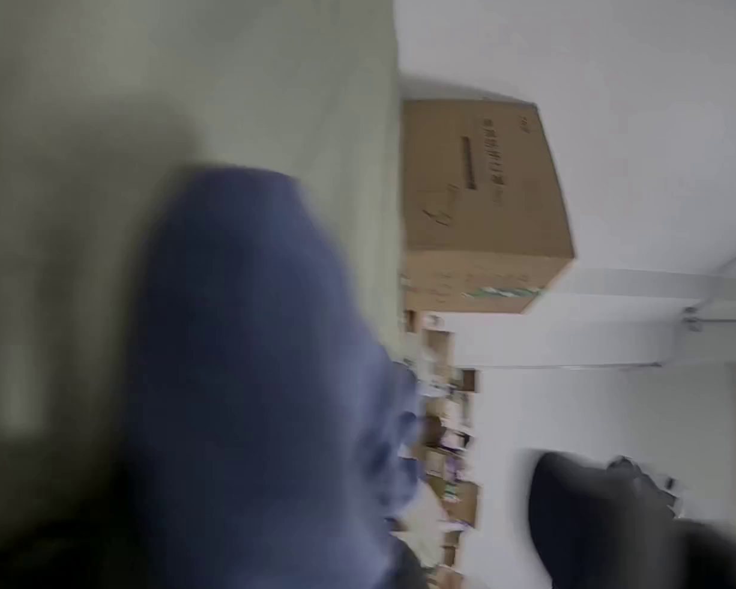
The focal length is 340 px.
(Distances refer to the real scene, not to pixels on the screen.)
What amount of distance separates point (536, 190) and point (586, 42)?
520 mm

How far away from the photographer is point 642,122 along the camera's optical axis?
91.1cm

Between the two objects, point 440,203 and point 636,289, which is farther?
point 636,289

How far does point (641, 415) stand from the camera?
2798 millimetres

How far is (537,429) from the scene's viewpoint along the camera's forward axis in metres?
3.015

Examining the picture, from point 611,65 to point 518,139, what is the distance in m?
0.432

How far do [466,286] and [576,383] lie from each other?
2934mm

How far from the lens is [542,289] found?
3.246 feet

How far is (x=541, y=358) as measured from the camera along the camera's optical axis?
2928mm

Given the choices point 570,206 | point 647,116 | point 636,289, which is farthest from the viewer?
point 636,289

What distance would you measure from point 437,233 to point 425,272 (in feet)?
0.379

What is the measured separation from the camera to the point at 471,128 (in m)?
1.038

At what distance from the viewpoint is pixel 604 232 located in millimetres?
1634

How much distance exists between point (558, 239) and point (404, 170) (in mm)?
496

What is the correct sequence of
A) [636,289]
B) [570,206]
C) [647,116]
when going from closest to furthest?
[647,116], [570,206], [636,289]

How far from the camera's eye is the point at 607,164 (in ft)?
3.840

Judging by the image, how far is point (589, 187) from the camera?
133.5 cm

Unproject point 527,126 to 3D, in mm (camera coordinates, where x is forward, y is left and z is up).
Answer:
(1022, -551, 593)

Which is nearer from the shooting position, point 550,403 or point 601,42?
point 601,42

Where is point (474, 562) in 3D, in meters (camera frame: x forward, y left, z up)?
(2.686, -1.083, -2.756)

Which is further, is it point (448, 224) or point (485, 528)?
point (485, 528)

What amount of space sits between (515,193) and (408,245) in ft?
1.211

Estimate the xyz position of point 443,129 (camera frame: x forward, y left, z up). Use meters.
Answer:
(1.047, -0.248, 0.557)
